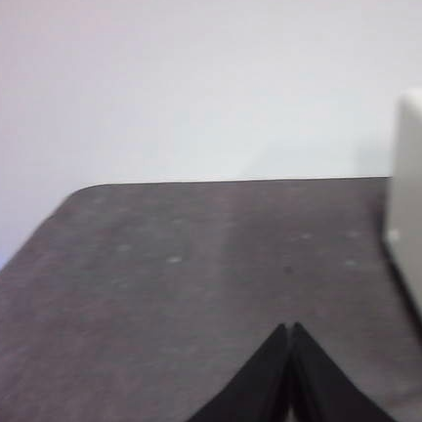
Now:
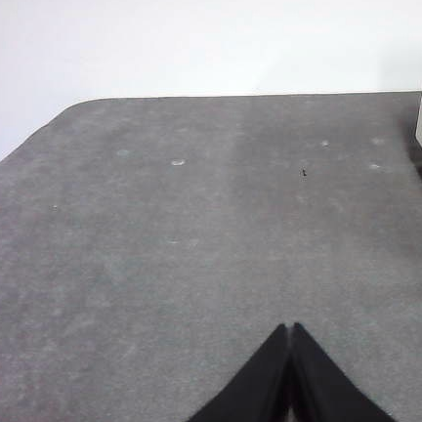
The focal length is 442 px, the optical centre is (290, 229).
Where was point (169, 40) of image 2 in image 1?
[165, 135]
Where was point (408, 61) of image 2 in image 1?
[381, 151]
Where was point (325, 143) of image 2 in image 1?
[307, 236]
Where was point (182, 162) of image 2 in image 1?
[178, 259]
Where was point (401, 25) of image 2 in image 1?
[374, 122]
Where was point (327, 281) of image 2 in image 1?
hidden
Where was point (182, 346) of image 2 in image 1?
out of view
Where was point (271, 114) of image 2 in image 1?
[258, 203]
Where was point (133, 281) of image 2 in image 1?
[139, 394]
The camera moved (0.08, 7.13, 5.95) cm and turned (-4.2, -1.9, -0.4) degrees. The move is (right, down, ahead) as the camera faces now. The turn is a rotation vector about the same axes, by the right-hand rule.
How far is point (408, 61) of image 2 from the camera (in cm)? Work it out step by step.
Match in image 1: (381, 151)
Lens distortion: small
With the camera's turn undone = (381, 151) rotated by (4.2, 1.9, 0.4) degrees = (399, 117)
Disparity in y = 117 - 61 = 56 px
Pixels from centre = 117 - 229 = -112 px
Depth = (focal length * move down - pixels from centre * move ahead) / disparity = (442 * 7.13 - (-112) * 5.95) / 56 = (3151.46 - (-666.4)) / 56 = 3817.86 / 56 = 68.2 cm
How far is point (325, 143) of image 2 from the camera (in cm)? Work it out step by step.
Match in image 1: (307, 236)
Lens distortion: small
With the camera's turn undone = (307, 236) rotated by (4.2, 1.9, 0.4) degrees = (322, 204)
Disparity in y = 204 - 143 = 61 px
Pixels from centre = 204 - 229 = -25 px
Depth = (focal length * move down - pixels from centre * move ahead) / disparity = (442 * 7.13 - (-25) * 5.95) / 61 = (3151.46 - (-148.75)) / 61 = 3300.21 / 61 = 54.1 cm
